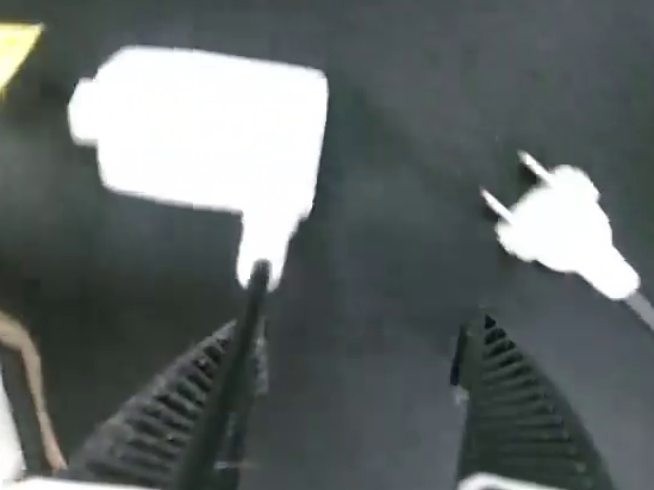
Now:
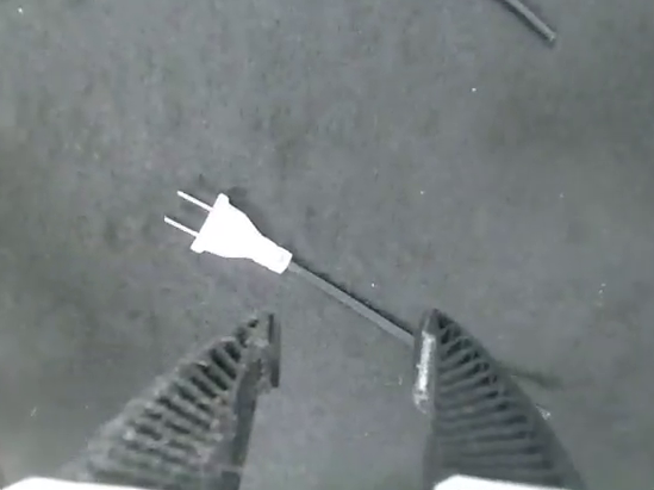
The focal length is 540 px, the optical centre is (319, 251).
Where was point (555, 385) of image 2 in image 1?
out of view
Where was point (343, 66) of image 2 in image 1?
out of view
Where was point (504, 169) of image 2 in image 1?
out of view
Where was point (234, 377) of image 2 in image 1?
on the gripper
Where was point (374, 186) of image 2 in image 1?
out of view
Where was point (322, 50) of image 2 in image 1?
out of view
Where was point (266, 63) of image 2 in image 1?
out of view
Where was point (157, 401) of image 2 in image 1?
on the gripper
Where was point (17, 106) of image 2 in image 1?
out of view
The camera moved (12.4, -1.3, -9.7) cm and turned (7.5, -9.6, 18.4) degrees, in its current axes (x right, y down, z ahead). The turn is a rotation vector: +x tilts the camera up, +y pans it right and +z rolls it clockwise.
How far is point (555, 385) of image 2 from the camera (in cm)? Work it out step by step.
Same point in image 1: out of view, so can't triangulate
Estimated depth ~ 24.9 cm
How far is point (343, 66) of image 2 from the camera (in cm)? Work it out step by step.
Same point in image 1: out of view, so can't triangulate
Estimated depth ~ 20.2 cm
